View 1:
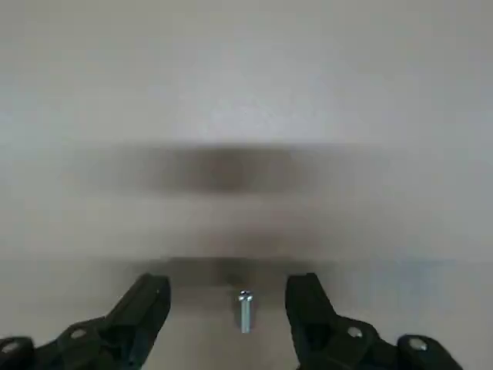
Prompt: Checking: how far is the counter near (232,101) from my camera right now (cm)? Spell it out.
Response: Eighteen centimetres.

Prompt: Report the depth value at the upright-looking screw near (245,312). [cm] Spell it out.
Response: Twenty centimetres.

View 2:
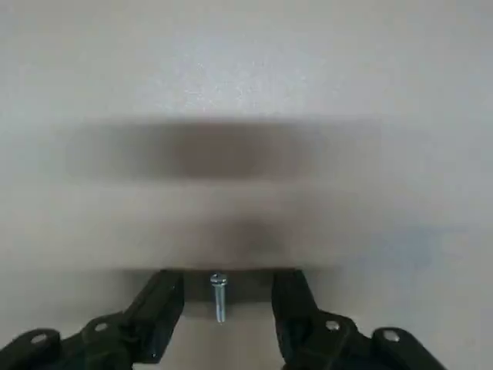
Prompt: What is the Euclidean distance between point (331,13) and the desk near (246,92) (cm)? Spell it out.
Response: Five centimetres.

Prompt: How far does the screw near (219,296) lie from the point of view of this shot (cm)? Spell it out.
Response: Sixteen centimetres.

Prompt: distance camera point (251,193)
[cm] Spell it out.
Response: Sixteen centimetres.

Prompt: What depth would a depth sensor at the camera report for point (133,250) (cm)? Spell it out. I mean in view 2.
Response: Sixteen centimetres.

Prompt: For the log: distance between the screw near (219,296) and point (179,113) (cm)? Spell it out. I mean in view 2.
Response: Ten centimetres.

